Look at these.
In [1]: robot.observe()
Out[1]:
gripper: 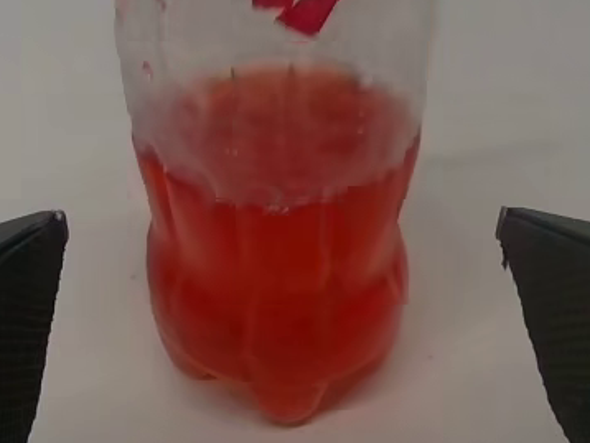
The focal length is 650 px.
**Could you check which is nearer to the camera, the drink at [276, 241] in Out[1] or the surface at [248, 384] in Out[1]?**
drink at [276, 241] in Out[1]

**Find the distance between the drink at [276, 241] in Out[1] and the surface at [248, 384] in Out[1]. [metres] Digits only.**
0.041

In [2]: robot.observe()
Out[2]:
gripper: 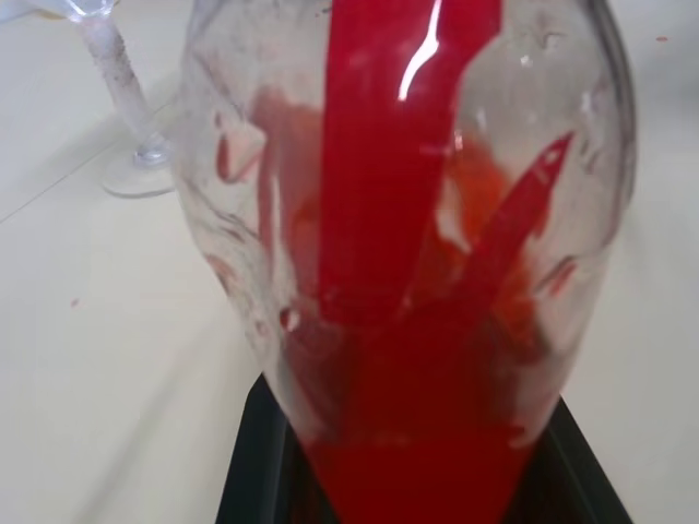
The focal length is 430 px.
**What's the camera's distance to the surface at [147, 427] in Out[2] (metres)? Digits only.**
0.147

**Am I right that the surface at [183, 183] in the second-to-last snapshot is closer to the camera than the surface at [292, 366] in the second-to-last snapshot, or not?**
yes

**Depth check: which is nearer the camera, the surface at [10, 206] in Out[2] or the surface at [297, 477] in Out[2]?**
surface at [297, 477] in Out[2]

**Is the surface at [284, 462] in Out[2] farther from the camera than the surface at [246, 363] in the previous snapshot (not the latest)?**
no

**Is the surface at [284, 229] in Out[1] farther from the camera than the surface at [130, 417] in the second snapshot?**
no

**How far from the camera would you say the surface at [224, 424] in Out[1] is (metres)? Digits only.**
0.158

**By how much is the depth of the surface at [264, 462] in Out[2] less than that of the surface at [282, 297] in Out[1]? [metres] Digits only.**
0.074

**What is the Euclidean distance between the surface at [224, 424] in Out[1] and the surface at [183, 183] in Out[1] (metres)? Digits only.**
0.066

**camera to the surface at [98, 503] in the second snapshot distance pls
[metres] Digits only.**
0.131

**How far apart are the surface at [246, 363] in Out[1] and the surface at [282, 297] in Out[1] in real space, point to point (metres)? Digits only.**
0.020

